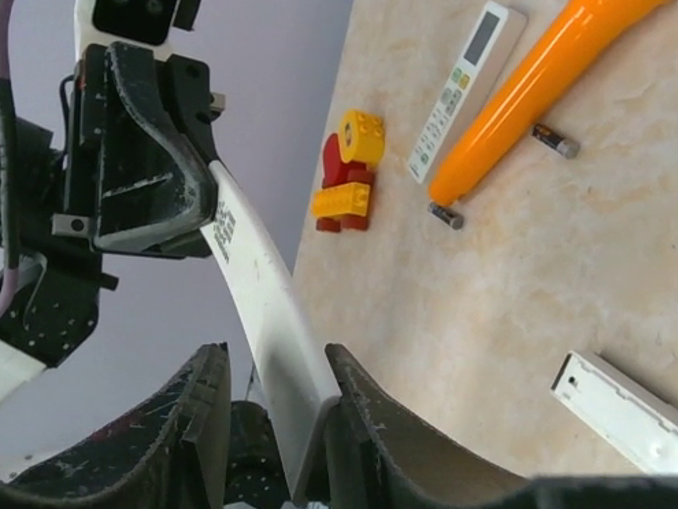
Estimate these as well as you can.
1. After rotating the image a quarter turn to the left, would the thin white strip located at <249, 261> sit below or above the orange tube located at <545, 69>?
Below.
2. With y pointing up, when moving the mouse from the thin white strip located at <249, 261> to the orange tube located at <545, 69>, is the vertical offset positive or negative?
Positive.
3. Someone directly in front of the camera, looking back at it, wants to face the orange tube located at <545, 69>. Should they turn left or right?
Left.
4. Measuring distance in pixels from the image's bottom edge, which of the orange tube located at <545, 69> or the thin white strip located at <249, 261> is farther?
The orange tube.
